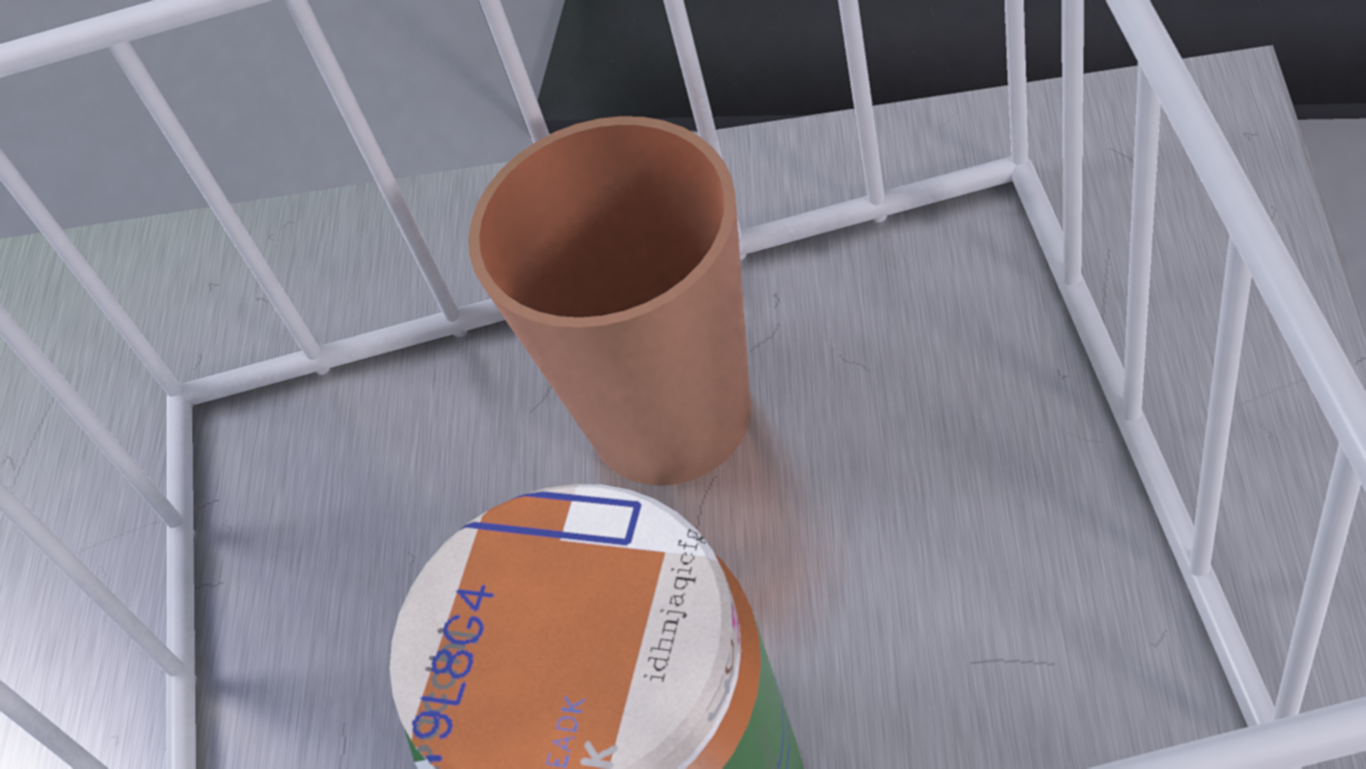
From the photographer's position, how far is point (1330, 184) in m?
1.299

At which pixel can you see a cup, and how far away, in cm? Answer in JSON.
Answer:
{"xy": [615, 253], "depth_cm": 48.3}

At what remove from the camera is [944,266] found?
0.518 metres

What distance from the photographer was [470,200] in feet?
1.881

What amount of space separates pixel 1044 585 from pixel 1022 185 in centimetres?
13.7

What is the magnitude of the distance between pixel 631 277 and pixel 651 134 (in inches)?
2.24

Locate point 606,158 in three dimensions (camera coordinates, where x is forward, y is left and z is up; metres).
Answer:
(0.457, 0.021, 0.063)

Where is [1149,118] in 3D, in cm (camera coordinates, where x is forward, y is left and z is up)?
(36.5, -10.3, 5.9)

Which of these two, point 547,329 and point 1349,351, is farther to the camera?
point 1349,351

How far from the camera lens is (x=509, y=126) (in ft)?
4.962

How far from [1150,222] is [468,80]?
1.231 meters

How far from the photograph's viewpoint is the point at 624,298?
0.496 metres

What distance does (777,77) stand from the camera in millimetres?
1458

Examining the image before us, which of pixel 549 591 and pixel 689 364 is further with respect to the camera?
pixel 689 364

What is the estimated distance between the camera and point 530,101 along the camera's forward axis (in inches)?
18.29

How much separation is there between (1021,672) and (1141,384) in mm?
85

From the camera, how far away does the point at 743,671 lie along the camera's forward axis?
1.171 ft

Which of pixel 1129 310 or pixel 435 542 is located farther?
pixel 435 542
